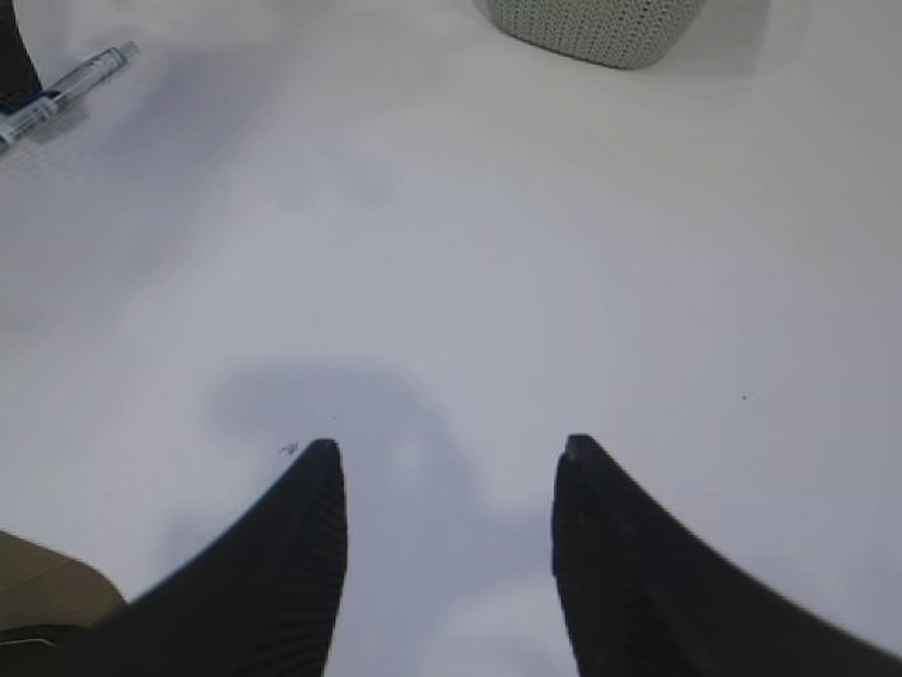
[INFO] the pen at (69, 85) lateral position vs fingertips: left 209 millimeters
[INFO] the basket at (592, 26) forward separation from the fingertips along the gripper's pointing direction: 350 millimeters
[INFO] remaining stroke from the jaw tips to the pen at (69, 85): 323 millimeters
[INFO] the basket at (592, 26) left or right of hand: right
